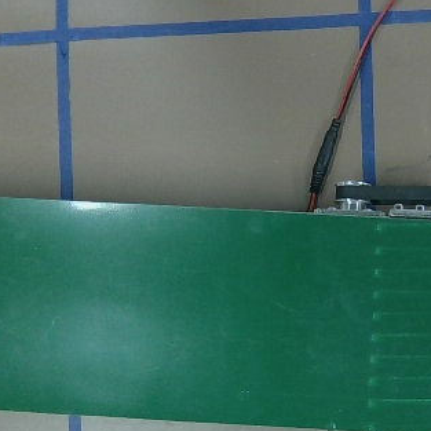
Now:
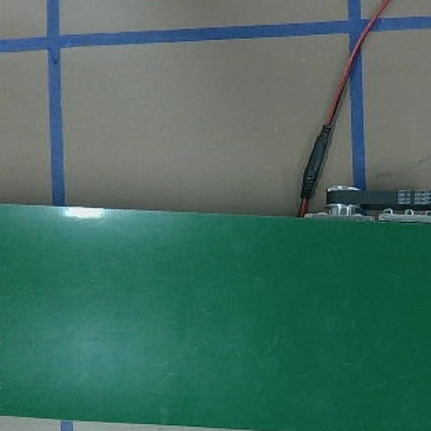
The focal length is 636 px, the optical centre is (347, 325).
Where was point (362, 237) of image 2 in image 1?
[372, 232]
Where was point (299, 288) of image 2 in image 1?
[308, 284]
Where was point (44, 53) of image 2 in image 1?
[53, 46]
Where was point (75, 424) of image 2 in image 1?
[83, 419]
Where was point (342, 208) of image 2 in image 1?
[351, 203]
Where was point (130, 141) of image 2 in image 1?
[138, 134]
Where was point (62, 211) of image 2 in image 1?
[70, 205]
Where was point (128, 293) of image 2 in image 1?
[137, 288]
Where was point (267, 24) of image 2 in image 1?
[277, 16]
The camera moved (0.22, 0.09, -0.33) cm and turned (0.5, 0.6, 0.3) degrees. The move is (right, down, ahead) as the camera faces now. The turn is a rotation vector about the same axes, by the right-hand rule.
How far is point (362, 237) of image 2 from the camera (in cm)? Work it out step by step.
Same point in image 1: (372, 232)
Lens distortion: small
Corrected for the turn = (372, 232) rotated by (-0.5, -0.6, -0.3) degrees = (365, 238)
Shift in x = 365 - 362 = 3 px, too small to triangulate
Depth ≈ 44.1 cm
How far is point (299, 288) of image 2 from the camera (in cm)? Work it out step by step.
Same point in image 1: (308, 284)
Lens distortion: small
Corrected for the turn = (308, 284) rotated by (-0.5, -0.6, -0.3) degrees = (301, 290)
Shift in x = 301 - 299 = 2 px, too small to triangulate
Depth ≈ 44.4 cm
